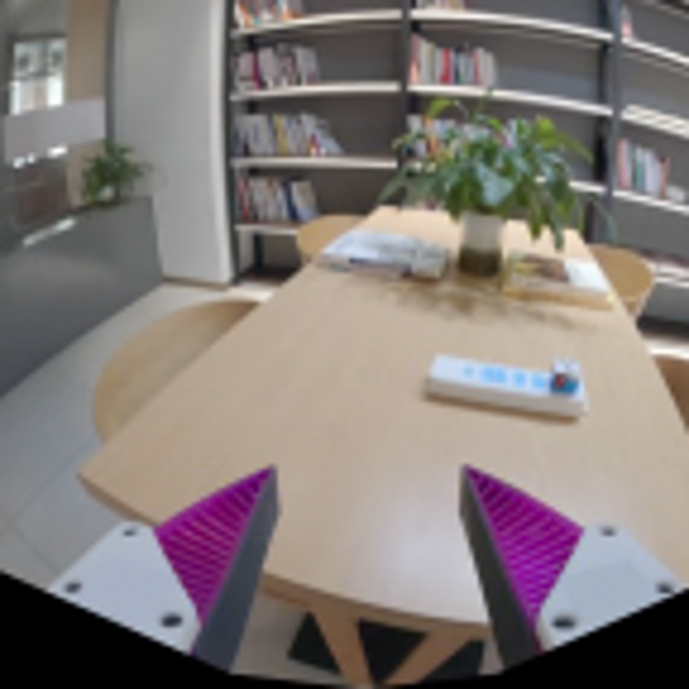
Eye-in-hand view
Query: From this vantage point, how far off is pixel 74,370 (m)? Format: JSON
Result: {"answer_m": 1.828}
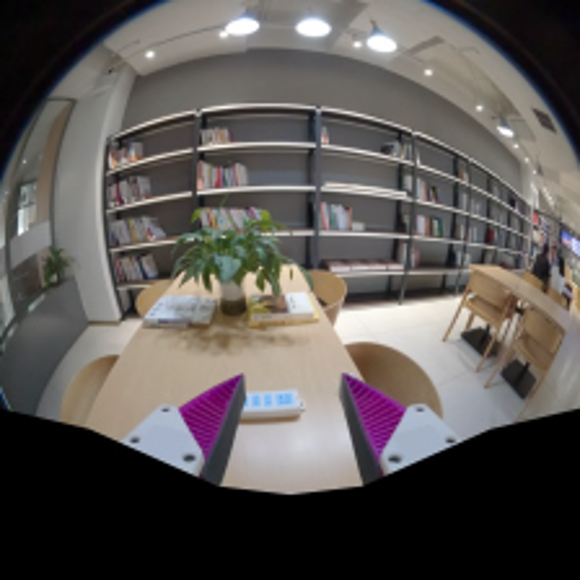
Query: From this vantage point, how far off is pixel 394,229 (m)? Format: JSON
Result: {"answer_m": 2.372}
